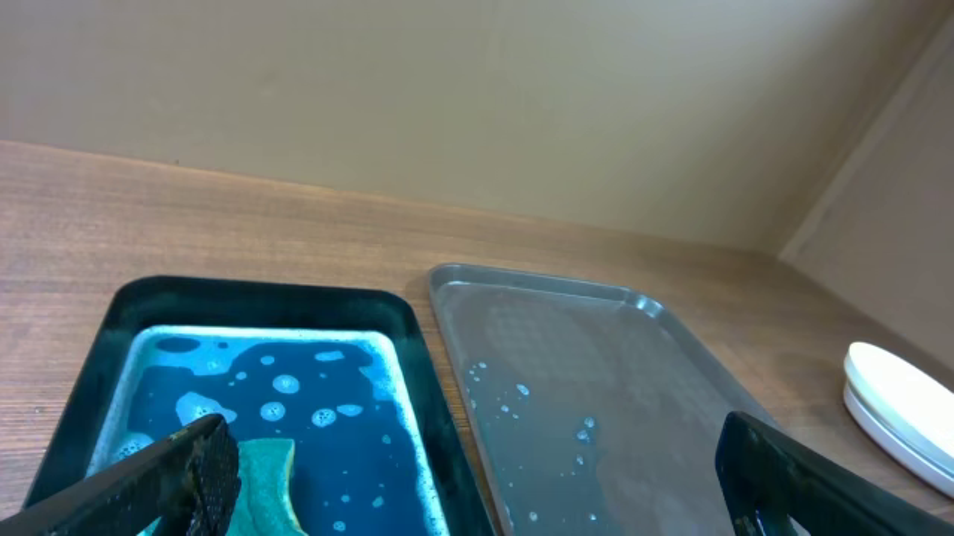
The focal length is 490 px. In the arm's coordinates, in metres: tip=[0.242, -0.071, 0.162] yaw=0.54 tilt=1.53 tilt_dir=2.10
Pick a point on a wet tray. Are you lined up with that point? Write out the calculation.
Wet tray: at (601, 395)
Spot straight below the gripper: below the image
Gap right in the image ≈ 0.164 m
Gap up in the image ≈ 0.241 m
Image right, in the arm's axes = (cos(yaw), sin(yaw)) = (cos(0.54), sin(0.54)) = (0.858, 0.514)
Image up, in the arm's axes = (-sin(yaw), cos(yaw)) = (-0.514, 0.858)
Move = gap right × image right + gap up × image up = 0.164 × (0.858, 0.514) + 0.241 × (-0.514, 0.858) = (0.017, 0.291) m
New position = tip + move = (0.242, -0.071) + (0.017, 0.291) = (0.259, 0.220) m
Distance to move = √(0.017² + 0.291²) = 0.291 m
Lined up (within 0.02 m)? 0.291 ≥ 0.02, so no
